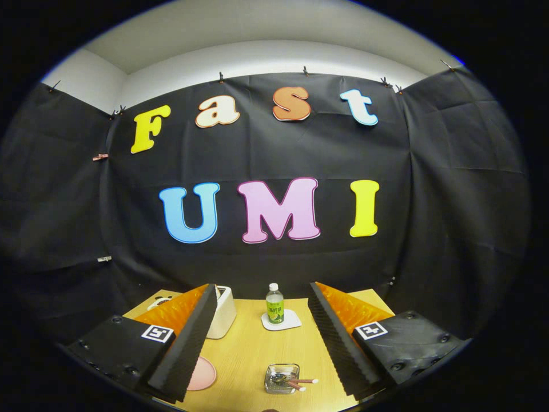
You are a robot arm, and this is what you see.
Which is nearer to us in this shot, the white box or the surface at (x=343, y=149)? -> the white box
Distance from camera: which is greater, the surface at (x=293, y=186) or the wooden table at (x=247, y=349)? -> the surface at (x=293, y=186)
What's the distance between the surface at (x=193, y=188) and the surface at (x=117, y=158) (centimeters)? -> about 69 cm
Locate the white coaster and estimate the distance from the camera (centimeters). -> (x=289, y=322), 58 cm
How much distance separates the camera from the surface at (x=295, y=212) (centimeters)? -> about 86 cm
